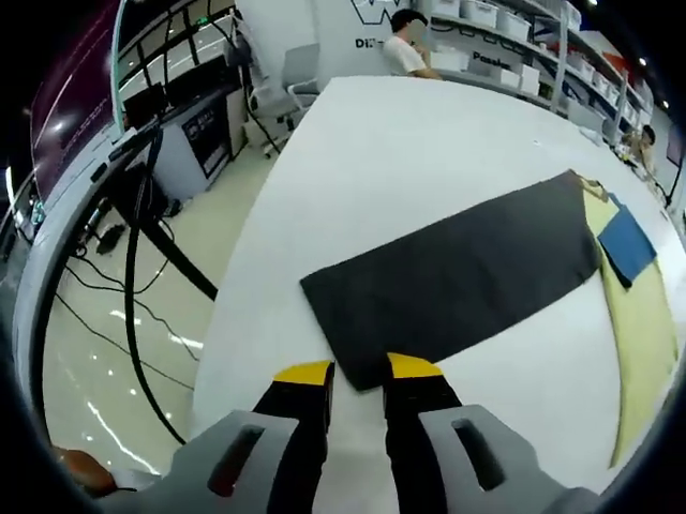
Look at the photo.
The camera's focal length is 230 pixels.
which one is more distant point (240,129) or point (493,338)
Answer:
Point (240,129).
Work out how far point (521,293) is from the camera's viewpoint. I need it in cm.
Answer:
13.9 centimetres.
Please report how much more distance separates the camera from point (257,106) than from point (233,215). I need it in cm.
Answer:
34.3 centimetres.
